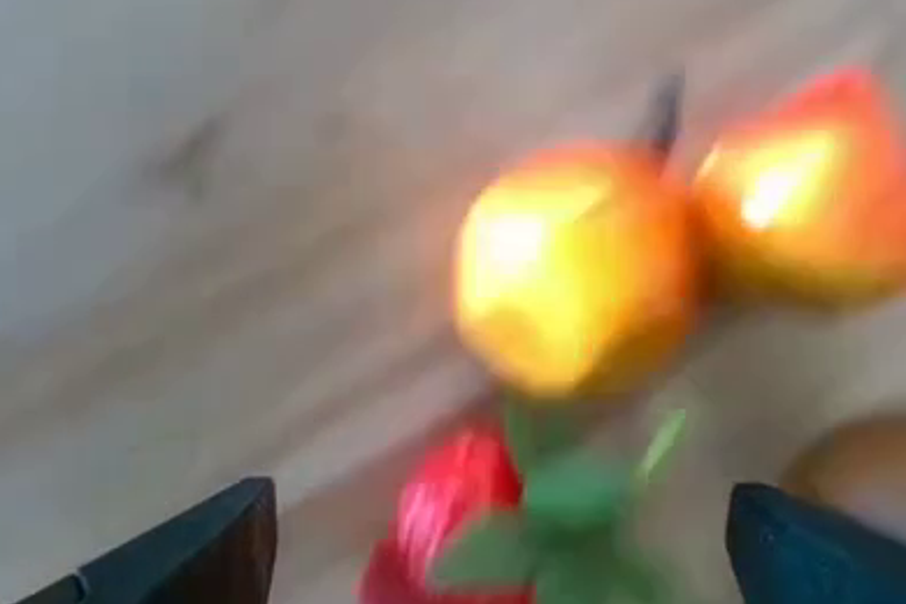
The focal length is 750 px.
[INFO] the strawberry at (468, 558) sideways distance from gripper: Left: 0.5 cm.
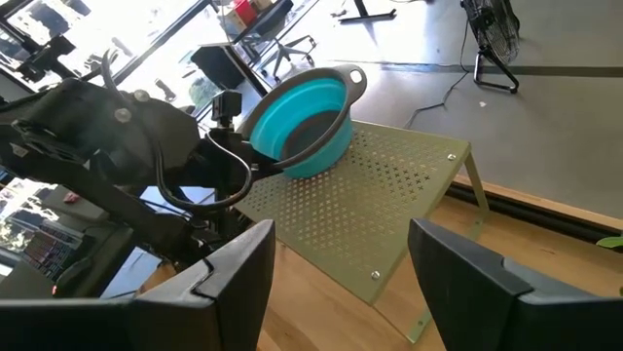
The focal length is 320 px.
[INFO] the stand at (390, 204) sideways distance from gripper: Right: 7.9 cm.
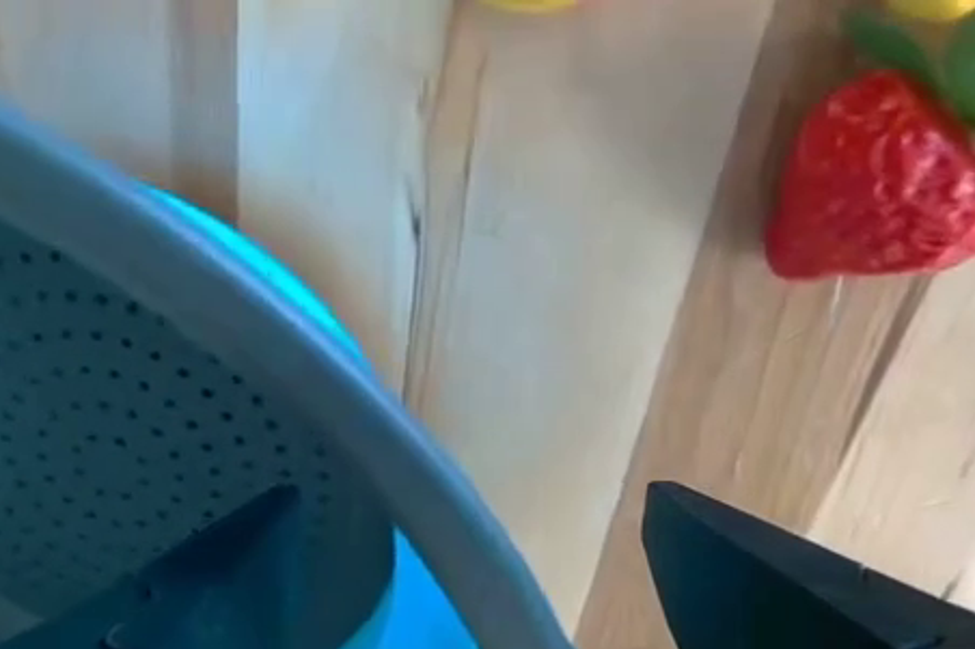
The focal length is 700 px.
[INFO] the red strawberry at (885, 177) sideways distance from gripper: Right: 5.5 cm.
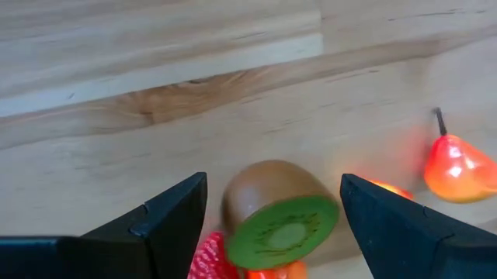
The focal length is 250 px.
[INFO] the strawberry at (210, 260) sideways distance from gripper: Left: 2.9 cm.
